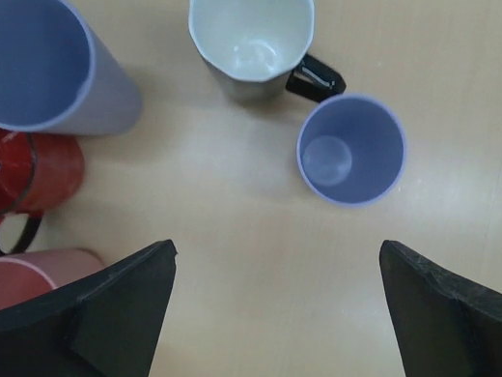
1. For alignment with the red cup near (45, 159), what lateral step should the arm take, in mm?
Left by 176 millimetres.
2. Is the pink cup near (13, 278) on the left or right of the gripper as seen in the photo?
Left.
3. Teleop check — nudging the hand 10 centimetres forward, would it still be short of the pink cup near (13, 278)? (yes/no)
No.
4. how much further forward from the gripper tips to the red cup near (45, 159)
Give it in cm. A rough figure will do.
12 centimetres.
